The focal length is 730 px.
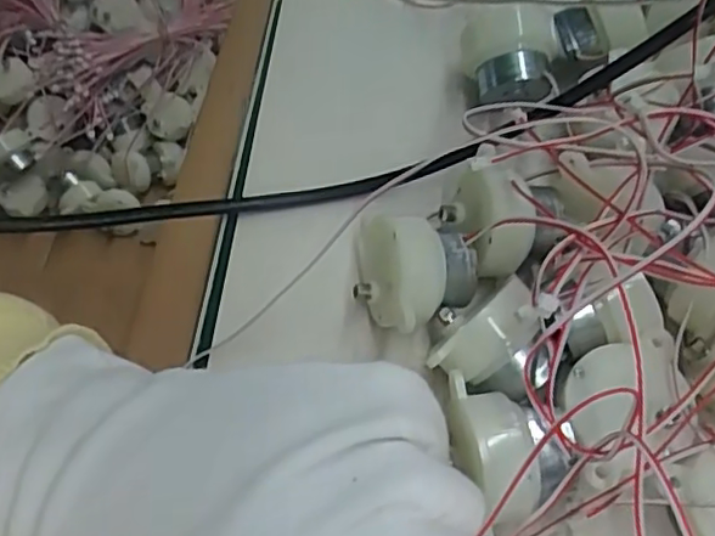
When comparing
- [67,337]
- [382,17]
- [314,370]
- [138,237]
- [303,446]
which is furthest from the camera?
[138,237]

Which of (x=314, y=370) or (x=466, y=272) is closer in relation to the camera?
(x=314, y=370)

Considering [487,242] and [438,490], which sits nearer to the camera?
[438,490]

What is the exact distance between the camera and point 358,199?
0.811 feet

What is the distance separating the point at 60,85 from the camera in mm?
498

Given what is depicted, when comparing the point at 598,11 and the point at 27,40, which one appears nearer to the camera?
the point at 598,11

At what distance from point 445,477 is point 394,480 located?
0.015 m

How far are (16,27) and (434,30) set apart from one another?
36.8 centimetres

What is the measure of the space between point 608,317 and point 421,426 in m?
0.065

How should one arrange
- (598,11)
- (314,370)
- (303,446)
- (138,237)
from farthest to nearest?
(138,237) > (598,11) > (314,370) > (303,446)

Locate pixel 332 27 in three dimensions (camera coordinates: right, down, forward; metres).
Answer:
(-0.011, -0.102, 0.310)

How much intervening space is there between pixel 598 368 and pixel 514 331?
26 millimetres

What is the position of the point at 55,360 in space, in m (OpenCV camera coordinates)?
(-0.080, 0.025, 0.192)

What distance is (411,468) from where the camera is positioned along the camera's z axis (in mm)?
159

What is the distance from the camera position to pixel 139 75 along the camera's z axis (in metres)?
0.526

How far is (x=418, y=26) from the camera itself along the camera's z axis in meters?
0.295

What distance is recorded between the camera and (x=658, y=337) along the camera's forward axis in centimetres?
19.5

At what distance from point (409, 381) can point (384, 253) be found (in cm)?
4.4

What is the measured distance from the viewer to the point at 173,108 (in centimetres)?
51.2

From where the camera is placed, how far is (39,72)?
0.506 m

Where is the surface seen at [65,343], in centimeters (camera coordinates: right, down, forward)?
(-8.0, 2.1, 19.9)

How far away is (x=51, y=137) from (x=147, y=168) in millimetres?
68

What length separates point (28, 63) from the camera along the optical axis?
51.4 centimetres
